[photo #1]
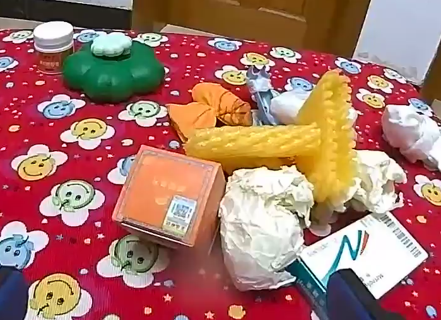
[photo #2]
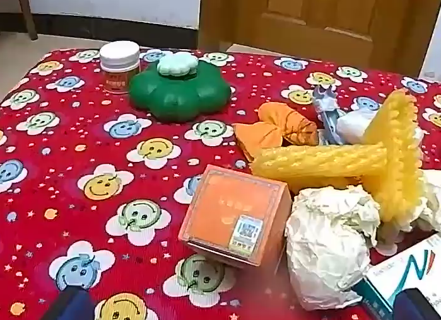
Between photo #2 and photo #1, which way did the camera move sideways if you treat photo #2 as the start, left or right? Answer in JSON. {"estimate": "right"}
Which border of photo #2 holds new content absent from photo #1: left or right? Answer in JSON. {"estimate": "left"}
